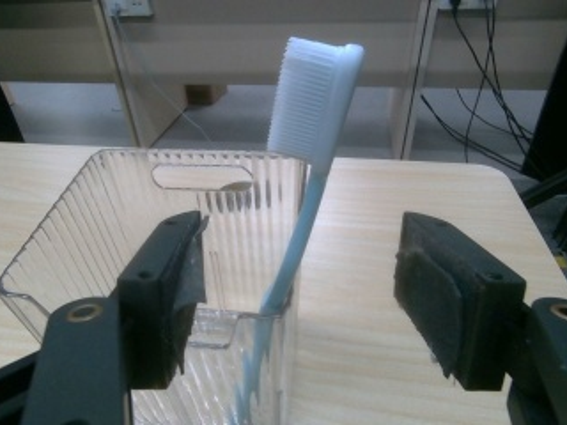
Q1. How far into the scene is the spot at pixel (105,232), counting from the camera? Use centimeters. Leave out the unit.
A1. 19.8

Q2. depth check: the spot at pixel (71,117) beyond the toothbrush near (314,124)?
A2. yes

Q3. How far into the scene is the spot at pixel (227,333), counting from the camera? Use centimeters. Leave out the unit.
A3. 13.1

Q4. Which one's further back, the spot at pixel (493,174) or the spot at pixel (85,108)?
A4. spot at pixel (85,108)

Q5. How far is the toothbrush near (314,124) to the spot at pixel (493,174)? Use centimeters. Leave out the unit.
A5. 34.9

